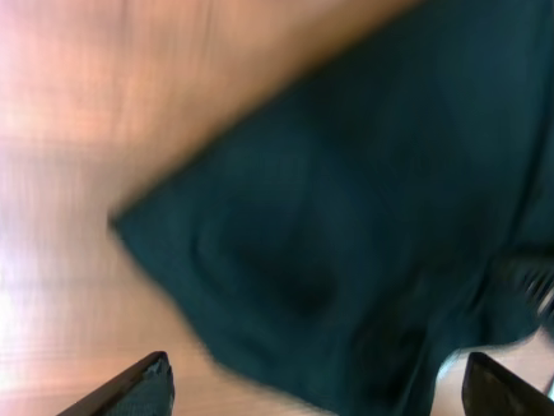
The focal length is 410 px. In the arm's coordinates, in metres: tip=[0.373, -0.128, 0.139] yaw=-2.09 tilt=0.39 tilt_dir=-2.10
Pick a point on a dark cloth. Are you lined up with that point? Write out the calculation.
Dark cloth: pixel (319, 239)
Spot straight below the gripper: (212, 173)
Gap right in the image ≈ 0.061 m
Gap up in the image ≈ -0.052 m
Image right, in the arm's axes = (cos(yaw), sin(yaw)) = (cos(-2.09), sin(-2.09)) = (-0.496, -0.868)
Image up, in the arm's axes = (-sin(yaw), cos(yaw)) = (0.868, -0.496)
Move = gap right · image right + gap up · image up = 0.061 · (-0.496, -0.868) + (-0.052) · (0.868, -0.496) = (-0.075, -0.027) m
Goal = tip + move = (0.373, -0.128) + (-0.075, -0.027) = (0.298, -0.155) m
Distance to move = √((-0.075)² + (-0.027)²) = 0.080 m
Lined up (within 0.02 m)? 0.080 ≥ 0.02, so no
